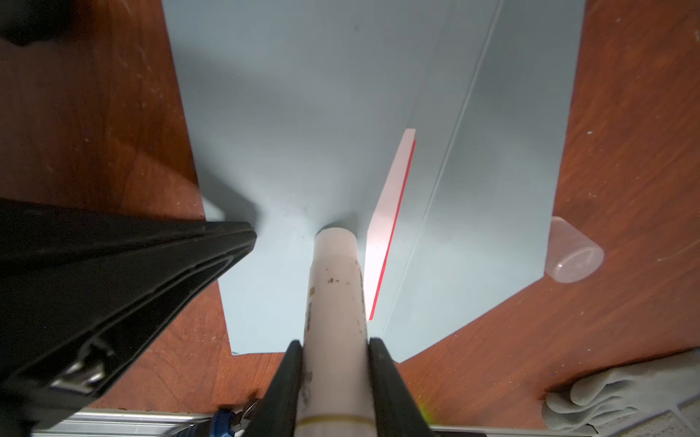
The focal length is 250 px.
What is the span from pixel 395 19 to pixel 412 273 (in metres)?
0.123

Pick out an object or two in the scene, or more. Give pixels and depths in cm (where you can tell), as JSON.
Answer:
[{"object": "wooden table", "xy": [95, 132], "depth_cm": 9.6}, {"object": "letter", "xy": [390, 212], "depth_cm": 12.7}, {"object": "clear cap", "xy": [573, 251]}]

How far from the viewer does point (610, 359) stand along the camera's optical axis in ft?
0.808

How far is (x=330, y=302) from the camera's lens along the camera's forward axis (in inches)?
3.68

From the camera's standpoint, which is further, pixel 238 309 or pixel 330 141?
pixel 238 309

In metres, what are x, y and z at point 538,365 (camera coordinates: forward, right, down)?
(0.242, 0.201, 0.141)

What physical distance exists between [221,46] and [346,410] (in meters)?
0.112

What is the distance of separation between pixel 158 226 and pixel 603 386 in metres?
0.406

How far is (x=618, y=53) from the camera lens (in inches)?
3.82

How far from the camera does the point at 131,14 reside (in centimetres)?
7.9

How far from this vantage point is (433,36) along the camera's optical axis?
88 mm

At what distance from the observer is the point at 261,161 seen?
4.21 inches

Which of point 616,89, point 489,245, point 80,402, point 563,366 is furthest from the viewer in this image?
point 563,366

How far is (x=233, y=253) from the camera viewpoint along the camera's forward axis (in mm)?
111

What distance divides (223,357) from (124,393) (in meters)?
0.096

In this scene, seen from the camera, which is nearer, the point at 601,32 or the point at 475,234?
the point at 601,32

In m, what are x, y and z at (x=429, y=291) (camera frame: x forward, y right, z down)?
(0.163, 0.062, 0.049)

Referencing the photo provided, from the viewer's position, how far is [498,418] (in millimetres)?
315
